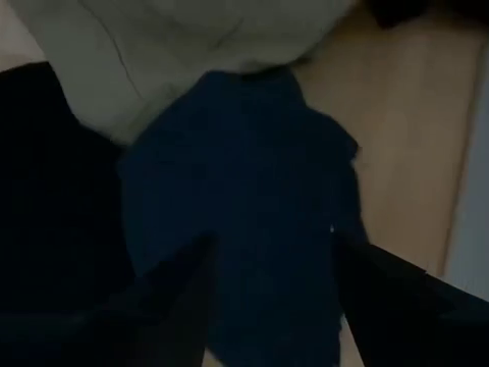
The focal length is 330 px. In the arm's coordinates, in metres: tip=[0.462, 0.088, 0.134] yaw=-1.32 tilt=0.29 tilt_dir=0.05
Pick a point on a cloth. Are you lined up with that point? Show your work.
Cloth: pixel (130, 49)
Spot straight below the gripper: (247, 199)
Error right in the image ≈ -0.069 m
Error up in the image ≈ 0.089 m
Image right, in the arm's axes = (cos(yaw), sin(yaw)) = (cos(-1.32), sin(-1.32)) = (0.248, -0.969)
Image up, in the arm's axes = (-sin(yaw), cos(yaw)) = (0.969, 0.248)
Move = error right × image right + error up × image up = -0.069 × (0.248, -0.969) + 0.089 × (0.969, 0.248) = (0.069, 0.089) m
Target = tip + move = (0.462, 0.088) + (0.069, 0.089) = (0.531, 0.177) m
Length of the move = √(0.069² + 0.089²) = 0.113 m
Lined up (within 0.02 m)? 0.113 ≥ 0.02, so no
